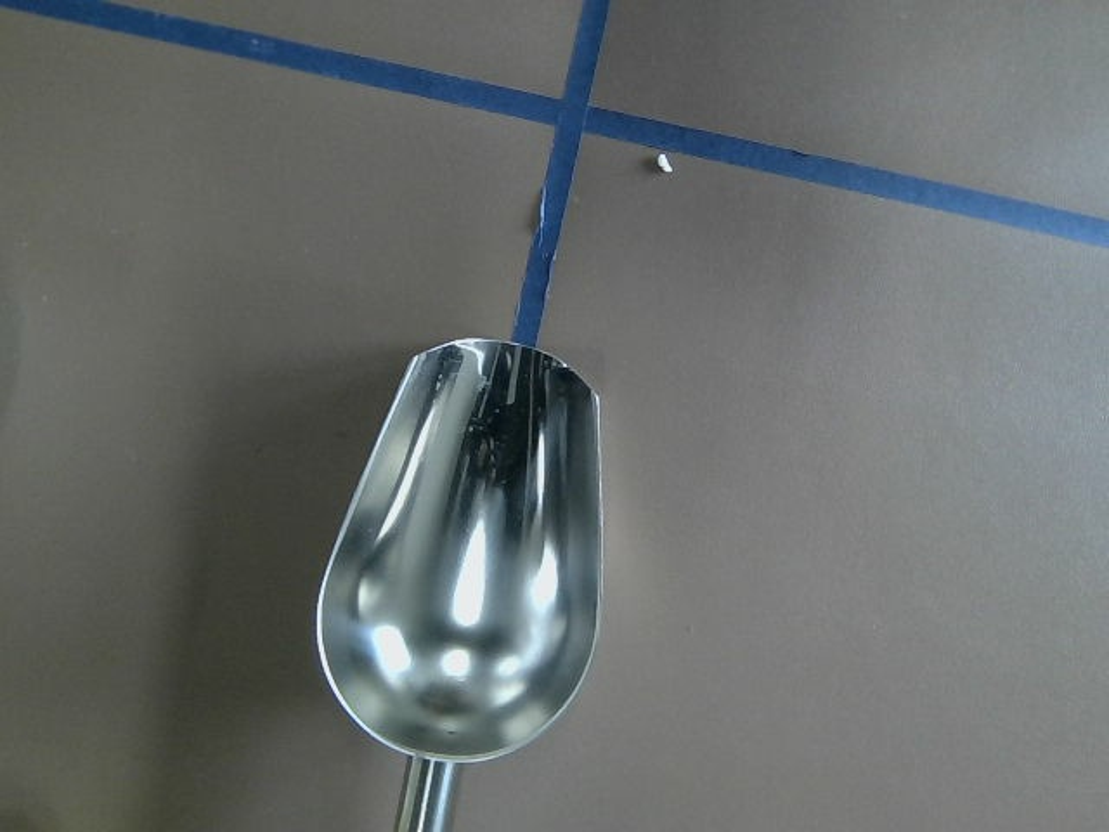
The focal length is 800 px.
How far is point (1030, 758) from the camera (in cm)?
32.8
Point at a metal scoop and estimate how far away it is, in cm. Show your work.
Location: (460, 597)
Edges: (459, 342), (459, 761)
Size in the image = 761 - 342 = 419 px
Real size: about 14.9 cm
Distance from the camera = focal length * real size / size in the image = 800 * 14.9 / 419 = 28.4 cm
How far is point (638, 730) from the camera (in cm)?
32.5
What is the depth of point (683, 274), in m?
0.31
